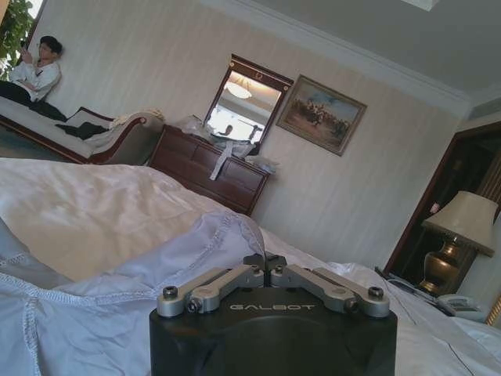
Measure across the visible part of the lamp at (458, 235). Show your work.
Real size ≈ 57.4 cm
Edges: (455, 276), (462, 191)
Size in the image = √((462 - 455)² + (276 - 191)²) = 85 px
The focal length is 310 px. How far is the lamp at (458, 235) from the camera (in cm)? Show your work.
Distance from the camera = focal length × real size / size in the image = 310 × 57.4 / 85 = 209.3 cm
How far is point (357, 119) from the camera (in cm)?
337.5
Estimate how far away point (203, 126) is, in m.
3.179
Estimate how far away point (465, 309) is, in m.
1.716
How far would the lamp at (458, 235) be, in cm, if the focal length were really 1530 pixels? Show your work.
Distance from the camera = focal length × real size / size in the image = 1530 × 57.4 / 85 = 1033.2 cm
